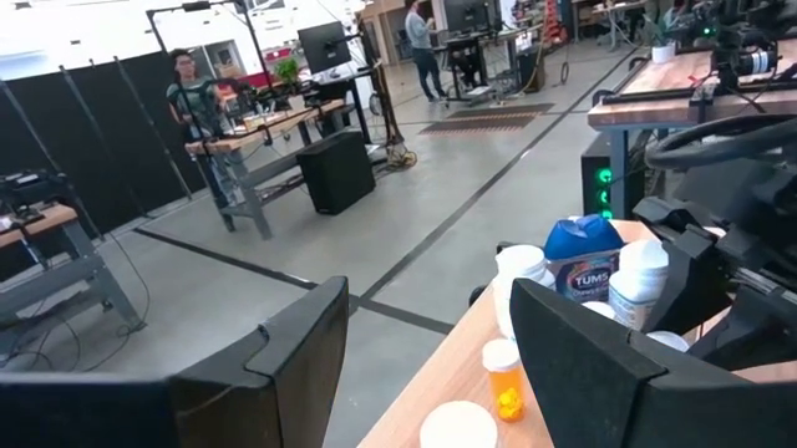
Q: To get my fingers lined up with the white cap near (x=457, y=424), which way and how far do I move sideways in m?
A: right: 0.023 m
Q: To get my fingers lined up with the orange medicine bottle near (x=499, y=352), which way and how far do I move sideways in m?
A: right: 0.061 m
Q: To get my fingers lined up with the white bottle near (x=638, y=280), which way and how far do I move sideways in m?
A: right: 0.175 m
Q: Along the approach direction, how far must the gripper still advance to reach the white cap near (x=457, y=424) in m?
A: approximately 0.087 m
Q: Which way, up or down in the wrist camera picture, should the jaws move so they point straight at the white cap near (x=457, y=424)?
A: down
Q: Range to the white bottle near (x=638, y=280) in m?
A: approximately 0.313 m
Q: The orange medicine bottle near (x=499, y=352) is how far from the camera in m?
A: approximately 0.292 m
